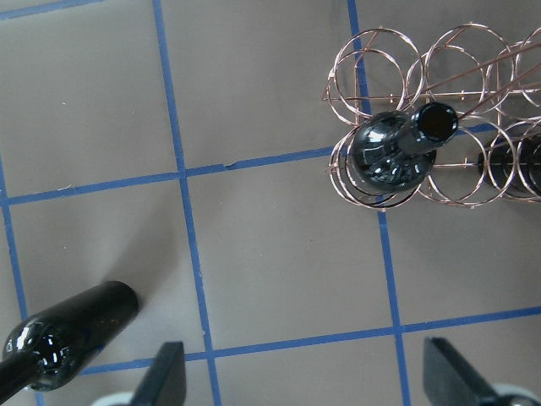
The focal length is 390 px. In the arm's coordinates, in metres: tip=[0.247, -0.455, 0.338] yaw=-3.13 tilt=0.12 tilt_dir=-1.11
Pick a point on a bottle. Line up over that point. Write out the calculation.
Bottle: pixel (51, 346)
Spot straight below the gripper: (296, 251)
Error right in the image ≈ -0.222 m
Error up in the image ≈ -0.064 m
Image right, in the arm's axes = (cos(yaw), sin(yaw)) = (cos(-3.13), sin(-3.13)) = (-1.000, -0.012)
Image up, in the arm's axes = (-sin(yaw), cos(yaw)) = (0.012, -1.000)
Move = error right × image right + error up × image up = -0.222 × (-1.000, -0.012) + (-0.064) × (0.012, -1.000) = (0.221, 0.067) m
Goal = tip + move = (0.247, -0.455) + (0.221, 0.067) = (0.468, -0.388) m
Length of the move = √(0.221² + 0.067²) = 0.231 m
Lined up already (within 0.02 m)? 0.231 ≥ 0.02, so no
